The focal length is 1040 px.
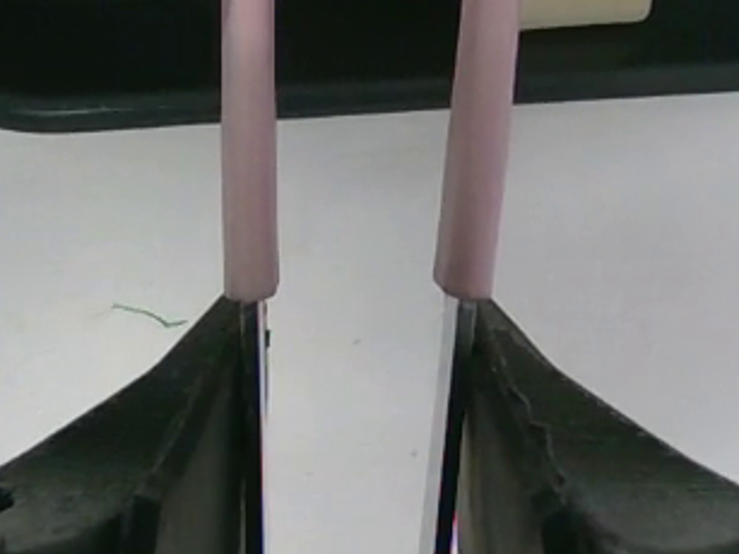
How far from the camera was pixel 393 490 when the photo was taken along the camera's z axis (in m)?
0.287

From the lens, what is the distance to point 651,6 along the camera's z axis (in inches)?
7.68

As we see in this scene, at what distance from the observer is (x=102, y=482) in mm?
80

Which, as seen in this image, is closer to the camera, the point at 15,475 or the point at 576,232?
the point at 15,475

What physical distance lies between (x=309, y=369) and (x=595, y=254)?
0.241ft

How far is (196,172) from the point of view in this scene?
212mm

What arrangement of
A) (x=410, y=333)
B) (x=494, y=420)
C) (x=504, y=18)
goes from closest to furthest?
(x=494, y=420), (x=504, y=18), (x=410, y=333)

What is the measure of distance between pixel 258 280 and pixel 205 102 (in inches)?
2.10

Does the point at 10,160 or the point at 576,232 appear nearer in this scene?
the point at 10,160

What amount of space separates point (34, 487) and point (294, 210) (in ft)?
0.483

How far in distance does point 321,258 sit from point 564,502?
161 millimetres

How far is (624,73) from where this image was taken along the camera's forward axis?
18.7cm

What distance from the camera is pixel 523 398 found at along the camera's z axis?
0.327ft

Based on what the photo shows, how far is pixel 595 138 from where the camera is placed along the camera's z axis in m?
0.224

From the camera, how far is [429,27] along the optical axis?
0.187m

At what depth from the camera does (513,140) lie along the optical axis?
0.221 metres

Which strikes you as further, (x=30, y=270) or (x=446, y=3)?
(x=30, y=270)

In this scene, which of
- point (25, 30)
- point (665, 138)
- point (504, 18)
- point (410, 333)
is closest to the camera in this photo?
point (504, 18)

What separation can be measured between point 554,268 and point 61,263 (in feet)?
0.367

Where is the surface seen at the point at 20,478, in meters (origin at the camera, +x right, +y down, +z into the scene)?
(-0.027, 0.015, 0.081)

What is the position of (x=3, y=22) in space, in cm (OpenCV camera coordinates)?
(-6.3, -4.4, 17.6)

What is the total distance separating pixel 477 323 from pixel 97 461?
53 mm

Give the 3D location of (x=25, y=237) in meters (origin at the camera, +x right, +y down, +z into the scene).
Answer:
(-0.071, -0.008, 0.215)
